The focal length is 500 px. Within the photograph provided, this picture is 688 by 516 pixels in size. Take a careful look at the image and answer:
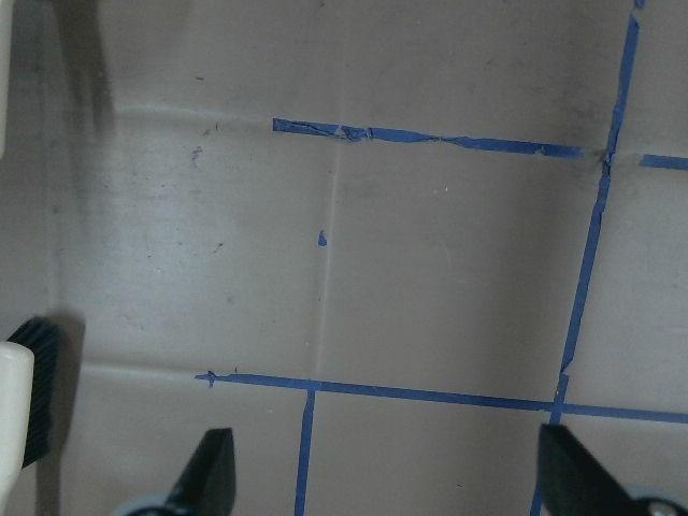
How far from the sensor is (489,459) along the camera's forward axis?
19.44 inches

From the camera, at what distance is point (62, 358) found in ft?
1.581

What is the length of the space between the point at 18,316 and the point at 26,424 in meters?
0.101

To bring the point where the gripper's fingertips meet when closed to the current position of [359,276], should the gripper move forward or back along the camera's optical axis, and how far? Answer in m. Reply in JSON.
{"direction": "forward", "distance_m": 0.297}

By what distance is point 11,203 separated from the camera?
0.450 meters

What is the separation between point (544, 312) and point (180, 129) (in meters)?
0.365

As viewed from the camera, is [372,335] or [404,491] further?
[404,491]

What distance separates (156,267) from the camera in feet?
1.509

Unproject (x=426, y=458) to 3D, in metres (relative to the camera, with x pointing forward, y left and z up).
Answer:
(0.495, -0.079, -0.199)

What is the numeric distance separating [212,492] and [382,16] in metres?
0.390

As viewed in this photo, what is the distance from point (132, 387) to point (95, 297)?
0.095m

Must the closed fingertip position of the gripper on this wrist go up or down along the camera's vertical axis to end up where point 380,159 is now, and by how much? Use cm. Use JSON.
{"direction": "up", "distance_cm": 14.3}

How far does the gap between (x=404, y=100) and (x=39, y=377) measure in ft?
1.358

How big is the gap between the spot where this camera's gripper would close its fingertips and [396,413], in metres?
0.341

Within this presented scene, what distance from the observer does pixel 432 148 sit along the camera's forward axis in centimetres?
43.1

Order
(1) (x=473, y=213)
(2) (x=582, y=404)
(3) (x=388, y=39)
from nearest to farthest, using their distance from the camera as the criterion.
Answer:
(3) (x=388, y=39) → (1) (x=473, y=213) → (2) (x=582, y=404)

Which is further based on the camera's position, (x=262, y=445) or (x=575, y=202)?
(x=262, y=445)

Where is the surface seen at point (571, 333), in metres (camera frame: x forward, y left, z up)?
(0.465, -0.209, -0.070)

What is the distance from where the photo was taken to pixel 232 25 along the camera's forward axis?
1.358ft

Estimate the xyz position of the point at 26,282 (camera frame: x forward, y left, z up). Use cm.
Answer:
(46.6, 29.9, -2.3)

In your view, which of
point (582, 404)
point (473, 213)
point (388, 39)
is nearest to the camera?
point (388, 39)

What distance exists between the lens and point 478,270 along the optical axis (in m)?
0.454

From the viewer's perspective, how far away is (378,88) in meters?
0.422

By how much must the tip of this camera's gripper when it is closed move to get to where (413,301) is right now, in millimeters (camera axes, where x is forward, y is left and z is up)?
(301, -50, 18)

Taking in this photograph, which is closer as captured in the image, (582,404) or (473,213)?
(473,213)

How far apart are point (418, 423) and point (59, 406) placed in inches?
13.95

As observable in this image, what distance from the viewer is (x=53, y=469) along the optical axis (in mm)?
507
